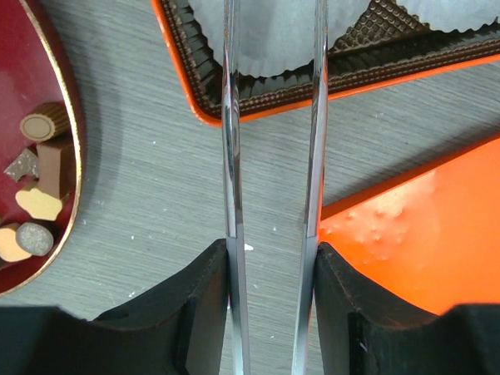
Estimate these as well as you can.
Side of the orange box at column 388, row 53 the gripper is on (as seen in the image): left
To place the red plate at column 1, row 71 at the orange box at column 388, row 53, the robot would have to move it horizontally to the right in the image.
